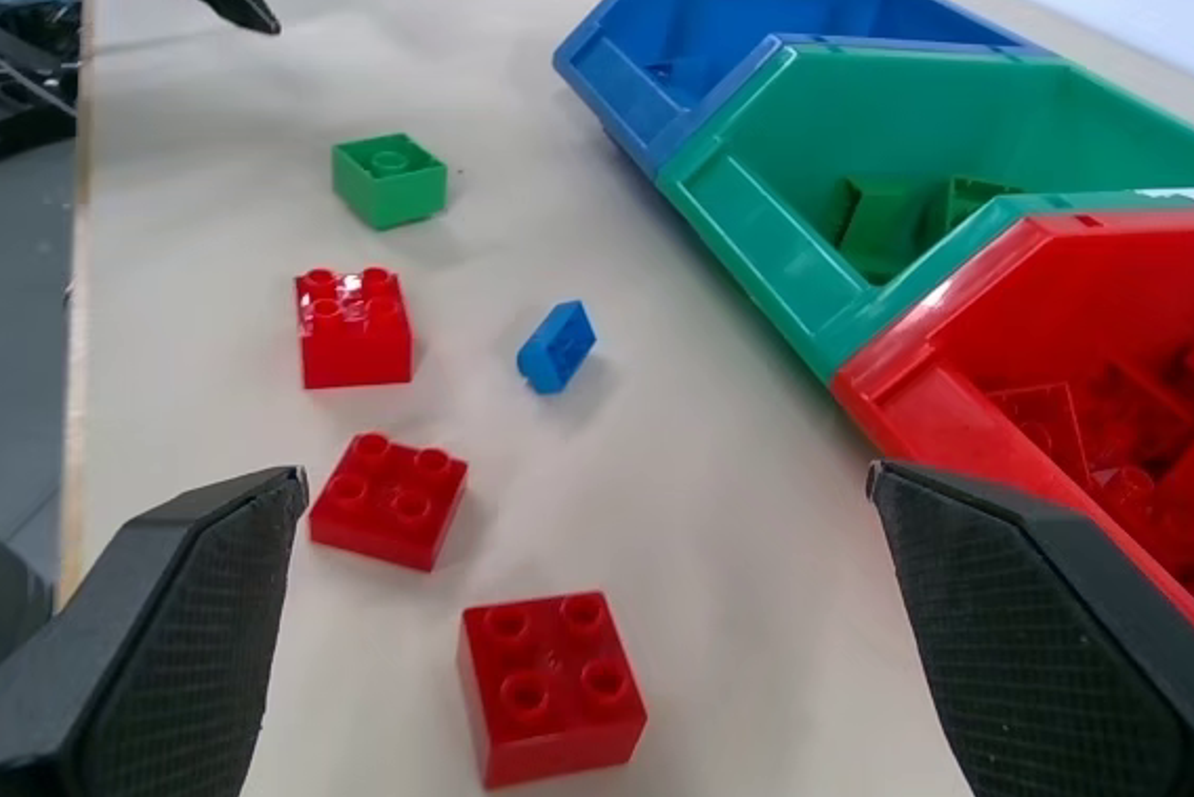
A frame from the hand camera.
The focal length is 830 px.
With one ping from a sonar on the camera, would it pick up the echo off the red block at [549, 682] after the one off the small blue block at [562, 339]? no
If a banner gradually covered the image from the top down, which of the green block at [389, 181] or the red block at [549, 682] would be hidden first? the green block
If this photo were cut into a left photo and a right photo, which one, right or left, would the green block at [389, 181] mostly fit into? left
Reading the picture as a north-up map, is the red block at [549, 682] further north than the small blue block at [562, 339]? no
